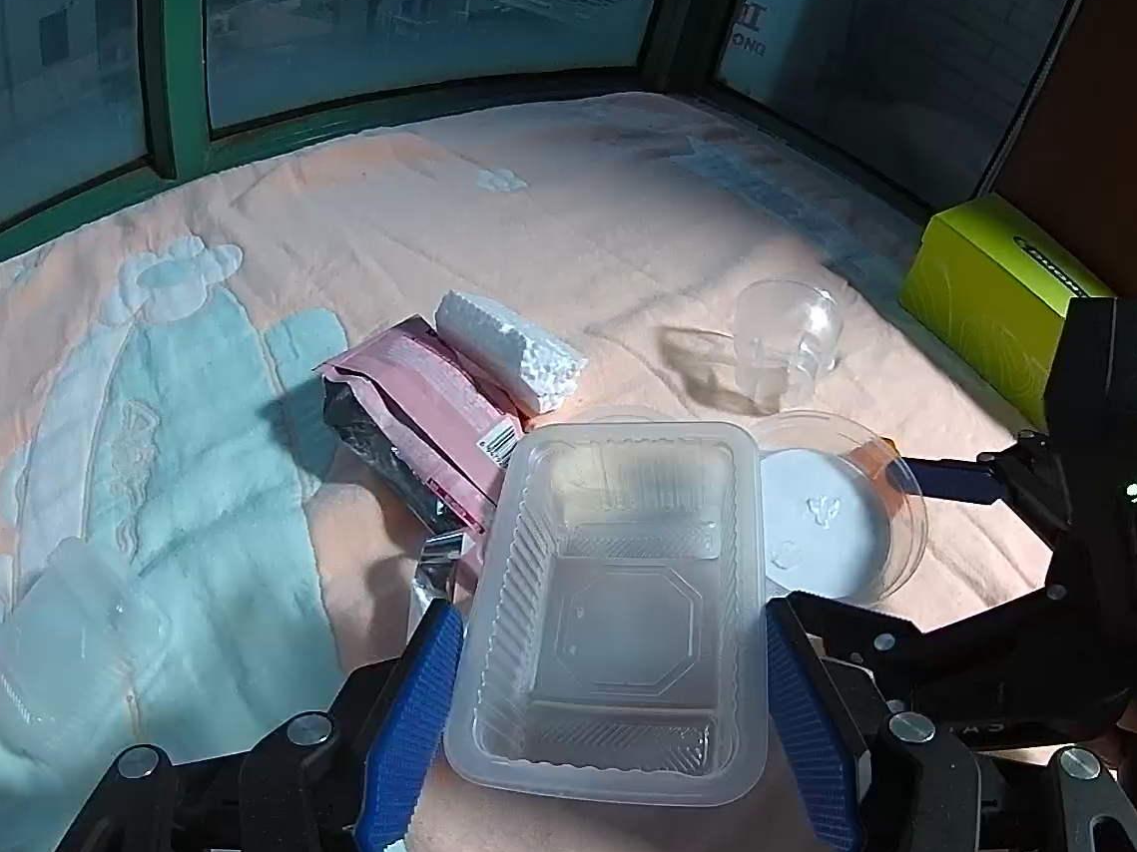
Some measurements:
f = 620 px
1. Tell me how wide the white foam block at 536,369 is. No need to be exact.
Roughly 0.03 m.
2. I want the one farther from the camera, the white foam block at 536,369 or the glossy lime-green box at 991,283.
The glossy lime-green box.
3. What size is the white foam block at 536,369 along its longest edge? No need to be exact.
Roughly 0.07 m.
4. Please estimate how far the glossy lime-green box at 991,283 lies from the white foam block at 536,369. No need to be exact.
Roughly 0.35 m.
